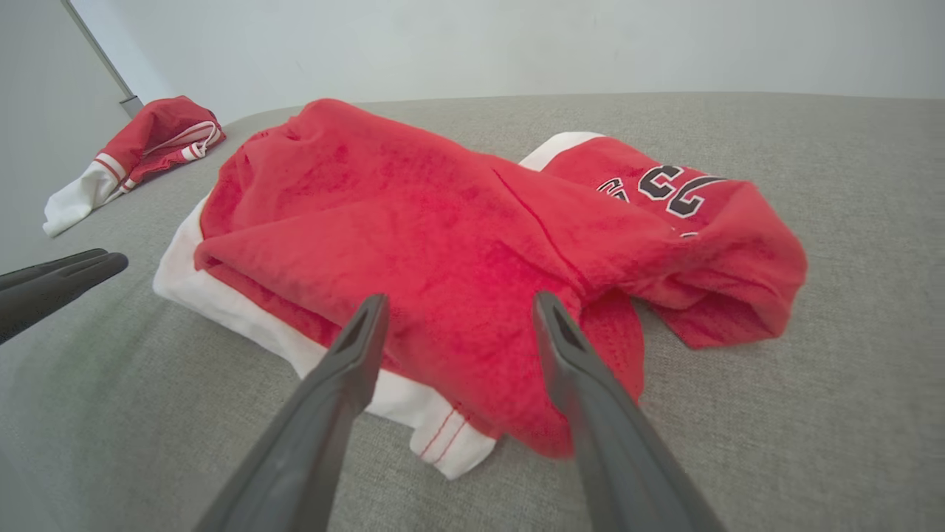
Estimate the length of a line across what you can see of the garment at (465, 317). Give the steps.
Physical size: about 12.7 cm
Edge pixels: (420, 458), (516, 163)
Apparent size = sqrt((516 - 420)^2 + (458 - 163)^2) = 310 px
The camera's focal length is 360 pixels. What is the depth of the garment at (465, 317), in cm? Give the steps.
Distance = focal length * physical size / apparent size = 360 * 12.7 / 310 = 14.7 cm
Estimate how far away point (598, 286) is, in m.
0.124
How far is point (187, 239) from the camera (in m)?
0.207
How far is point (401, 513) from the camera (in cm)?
12.4
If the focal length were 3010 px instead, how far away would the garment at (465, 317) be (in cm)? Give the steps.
Distance = focal length * physical size / apparent size = 3010 * 12.7 / 310 = 123.3 cm
